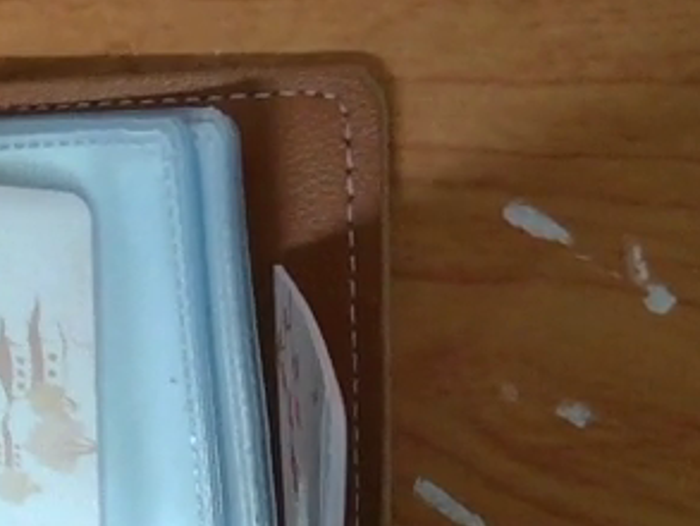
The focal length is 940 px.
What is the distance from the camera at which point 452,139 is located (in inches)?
4.06

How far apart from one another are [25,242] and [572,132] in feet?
0.210

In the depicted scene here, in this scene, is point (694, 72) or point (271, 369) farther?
point (271, 369)

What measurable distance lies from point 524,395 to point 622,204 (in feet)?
0.077

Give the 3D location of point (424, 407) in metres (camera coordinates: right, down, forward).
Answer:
(0.009, 0.017, 0.110)

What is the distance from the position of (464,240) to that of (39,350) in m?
0.054

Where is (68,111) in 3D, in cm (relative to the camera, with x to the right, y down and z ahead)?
(-3.5, -1.9, 11.9)

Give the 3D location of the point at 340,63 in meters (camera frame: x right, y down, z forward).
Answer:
(-0.001, -0.022, 0.107)

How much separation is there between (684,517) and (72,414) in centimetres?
7.3

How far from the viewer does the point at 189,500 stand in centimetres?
11.2

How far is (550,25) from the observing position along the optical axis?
97 mm

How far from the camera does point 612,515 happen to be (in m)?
0.103

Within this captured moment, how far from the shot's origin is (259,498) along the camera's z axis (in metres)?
0.112

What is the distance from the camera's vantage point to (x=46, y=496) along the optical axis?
0.387 feet

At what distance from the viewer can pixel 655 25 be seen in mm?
93

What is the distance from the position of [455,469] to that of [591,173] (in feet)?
0.123

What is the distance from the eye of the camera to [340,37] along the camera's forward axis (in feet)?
0.349

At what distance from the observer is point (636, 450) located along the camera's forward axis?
0.331 feet

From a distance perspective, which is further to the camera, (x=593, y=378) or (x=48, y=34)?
(x=48, y=34)

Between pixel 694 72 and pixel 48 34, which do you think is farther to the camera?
pixel 48 34

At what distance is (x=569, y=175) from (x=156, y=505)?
6.2 cm
